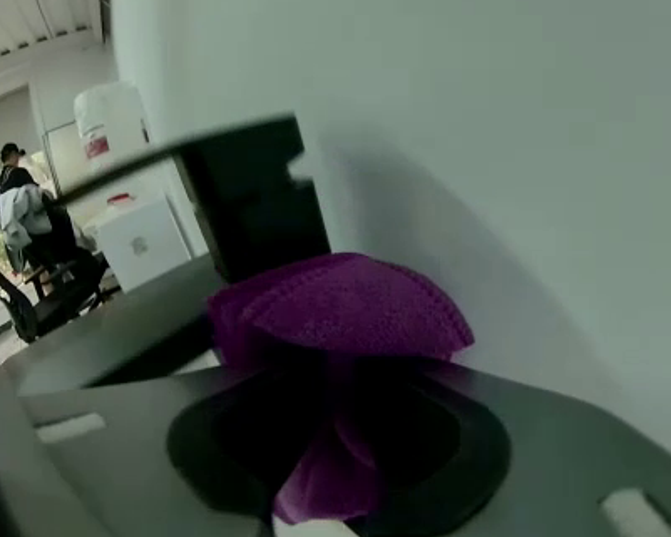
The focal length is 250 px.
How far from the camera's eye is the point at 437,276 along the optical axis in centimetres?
13.2

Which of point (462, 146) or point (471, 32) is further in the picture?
point (462, 146)

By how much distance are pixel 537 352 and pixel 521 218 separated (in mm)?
75

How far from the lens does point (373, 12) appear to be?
7.4cm

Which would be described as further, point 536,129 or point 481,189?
point 481,189

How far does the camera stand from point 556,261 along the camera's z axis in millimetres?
81

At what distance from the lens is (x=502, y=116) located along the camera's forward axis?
68mm

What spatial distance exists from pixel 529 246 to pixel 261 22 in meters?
0.20

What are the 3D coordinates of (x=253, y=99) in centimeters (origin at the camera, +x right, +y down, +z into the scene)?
(-6.8, -13.1, 16.9)

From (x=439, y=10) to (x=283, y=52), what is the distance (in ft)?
0.34

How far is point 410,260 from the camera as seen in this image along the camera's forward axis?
140 mm

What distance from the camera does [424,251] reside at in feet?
0.42

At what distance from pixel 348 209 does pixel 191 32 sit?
0.28 metres

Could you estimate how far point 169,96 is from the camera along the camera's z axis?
35.5 cm

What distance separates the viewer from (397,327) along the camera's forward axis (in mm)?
99

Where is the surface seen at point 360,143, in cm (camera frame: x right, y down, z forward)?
(1.3, -6.5, 12.1)

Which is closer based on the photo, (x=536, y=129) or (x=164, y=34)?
(x=536, y=129)

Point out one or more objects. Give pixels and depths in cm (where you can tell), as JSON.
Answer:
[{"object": "faucet", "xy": [246, 201]}, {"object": "cloth", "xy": [337, 303], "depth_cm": 9.8}]
